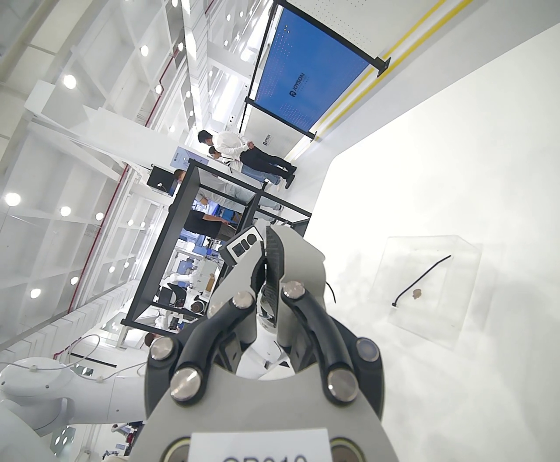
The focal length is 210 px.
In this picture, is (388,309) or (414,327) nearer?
(414,327)

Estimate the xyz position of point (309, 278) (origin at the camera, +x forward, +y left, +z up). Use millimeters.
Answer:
(87, -13, -26)

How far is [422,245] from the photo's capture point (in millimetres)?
283

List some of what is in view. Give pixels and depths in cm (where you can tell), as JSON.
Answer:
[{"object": "clear shallow tray", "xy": [463, 271]}, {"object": "small brown scrap", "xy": [417, 294], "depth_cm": 26.2}]

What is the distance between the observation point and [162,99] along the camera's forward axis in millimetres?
4132

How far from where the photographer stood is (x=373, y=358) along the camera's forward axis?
62 mm

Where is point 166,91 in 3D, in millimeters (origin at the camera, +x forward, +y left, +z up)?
(4176, 2249, 2528)

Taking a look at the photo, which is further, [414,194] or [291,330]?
[414,194]

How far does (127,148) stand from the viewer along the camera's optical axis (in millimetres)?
2800

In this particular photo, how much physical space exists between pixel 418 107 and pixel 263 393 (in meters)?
0.520

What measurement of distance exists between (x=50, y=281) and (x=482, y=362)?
515.5cm

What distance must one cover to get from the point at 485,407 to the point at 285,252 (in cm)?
24.2

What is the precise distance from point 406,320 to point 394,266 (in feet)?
0.260

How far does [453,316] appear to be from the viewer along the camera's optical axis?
213mm

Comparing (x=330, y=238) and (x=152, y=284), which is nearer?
(x=330, y=238)

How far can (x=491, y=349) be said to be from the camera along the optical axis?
17.0 centimetres

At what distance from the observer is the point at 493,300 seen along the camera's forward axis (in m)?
0.185

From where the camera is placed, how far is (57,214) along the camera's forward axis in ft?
10.005
